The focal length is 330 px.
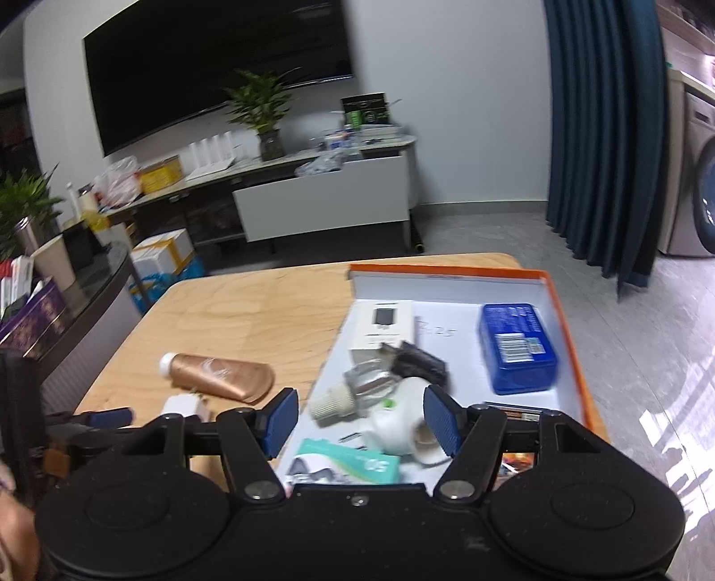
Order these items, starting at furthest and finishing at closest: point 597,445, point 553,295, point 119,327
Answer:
point 119,327, point 553,295, point 597,445

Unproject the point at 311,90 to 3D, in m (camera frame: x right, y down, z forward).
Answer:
(-0.213, -0.995, 1.234)

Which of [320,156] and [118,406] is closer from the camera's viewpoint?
[118,406]

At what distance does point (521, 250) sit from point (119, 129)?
2.057 meters

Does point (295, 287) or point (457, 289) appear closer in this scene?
point (457, 289)

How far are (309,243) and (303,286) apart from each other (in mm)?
1095

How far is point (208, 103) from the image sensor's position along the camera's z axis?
1189mm

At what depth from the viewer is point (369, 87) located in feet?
4.012

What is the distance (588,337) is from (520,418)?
31.47 inches

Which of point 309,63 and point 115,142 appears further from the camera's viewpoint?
point 115,142

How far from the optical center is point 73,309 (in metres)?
0.418

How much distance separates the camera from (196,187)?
1.157m

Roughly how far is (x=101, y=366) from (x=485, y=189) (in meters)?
1.670

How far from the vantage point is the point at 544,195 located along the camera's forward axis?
1.466 m

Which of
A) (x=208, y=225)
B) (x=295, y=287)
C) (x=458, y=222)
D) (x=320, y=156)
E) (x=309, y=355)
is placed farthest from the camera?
(x=458, y=222)

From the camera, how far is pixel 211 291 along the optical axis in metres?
0.496

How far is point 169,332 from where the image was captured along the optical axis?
419mm

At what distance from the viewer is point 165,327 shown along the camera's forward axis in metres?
0.432

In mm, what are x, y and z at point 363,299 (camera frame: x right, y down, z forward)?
(5, -16, 405)

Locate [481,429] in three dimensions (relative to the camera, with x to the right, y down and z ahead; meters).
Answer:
(0.033, 0.031, 0.081)

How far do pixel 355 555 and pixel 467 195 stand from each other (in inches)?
67.11

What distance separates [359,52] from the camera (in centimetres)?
111.5

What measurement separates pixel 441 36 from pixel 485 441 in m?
1.584
